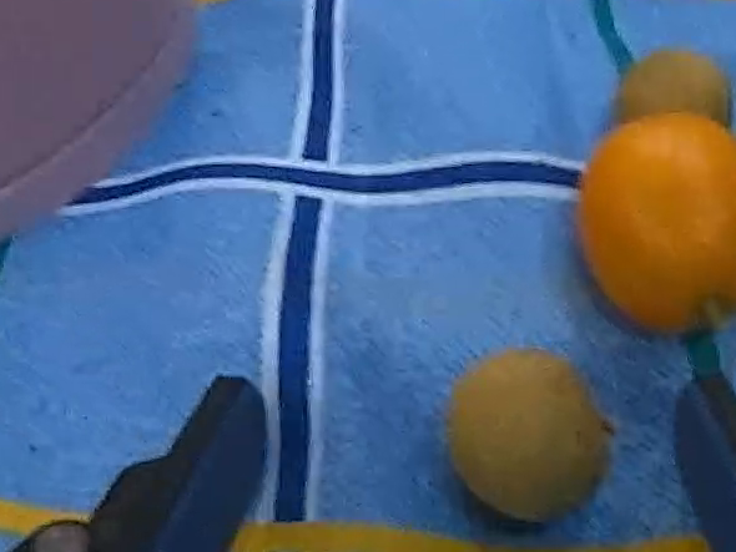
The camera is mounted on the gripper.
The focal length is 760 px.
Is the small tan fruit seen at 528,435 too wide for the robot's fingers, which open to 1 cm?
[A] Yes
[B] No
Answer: [A]
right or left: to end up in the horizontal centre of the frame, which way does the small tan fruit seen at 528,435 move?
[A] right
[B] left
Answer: [B]
